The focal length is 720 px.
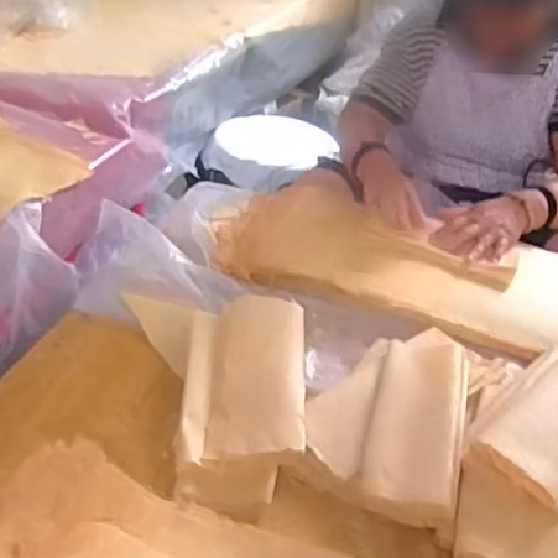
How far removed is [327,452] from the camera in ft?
2.784

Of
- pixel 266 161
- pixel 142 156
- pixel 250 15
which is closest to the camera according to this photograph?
pixel 142 156

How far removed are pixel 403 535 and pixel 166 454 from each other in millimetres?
286

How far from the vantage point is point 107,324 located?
104.2 centimetres

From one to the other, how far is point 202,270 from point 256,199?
0.283 m

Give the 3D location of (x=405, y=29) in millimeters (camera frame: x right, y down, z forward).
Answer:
(251, -497, 1417)

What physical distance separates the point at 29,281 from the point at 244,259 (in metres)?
0.343

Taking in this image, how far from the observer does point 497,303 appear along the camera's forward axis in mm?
1103

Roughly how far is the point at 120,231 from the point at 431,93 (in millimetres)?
669

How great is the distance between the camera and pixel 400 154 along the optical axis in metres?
1.476

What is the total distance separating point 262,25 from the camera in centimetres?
191.1

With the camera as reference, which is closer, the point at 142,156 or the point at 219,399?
the point at 219,399

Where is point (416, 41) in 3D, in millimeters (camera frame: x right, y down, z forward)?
(271, -469, 1409)

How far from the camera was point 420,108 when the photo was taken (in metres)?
1.436

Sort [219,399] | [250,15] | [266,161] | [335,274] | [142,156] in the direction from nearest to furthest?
1. [219,399]
2. [335,274]
3. [142,156]
4. [266,161]
5. [250,15]

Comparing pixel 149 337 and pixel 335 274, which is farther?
pixel 335 274

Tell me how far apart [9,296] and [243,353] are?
35.8 cm

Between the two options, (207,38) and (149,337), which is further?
(207,38)

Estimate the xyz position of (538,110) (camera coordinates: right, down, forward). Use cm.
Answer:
(50.7, -32.9, 139.2)

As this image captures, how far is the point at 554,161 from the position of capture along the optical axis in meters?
1.386

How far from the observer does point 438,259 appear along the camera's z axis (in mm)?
1151

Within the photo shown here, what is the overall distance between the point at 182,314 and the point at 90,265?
0.960 ft

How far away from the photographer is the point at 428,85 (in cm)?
142.1
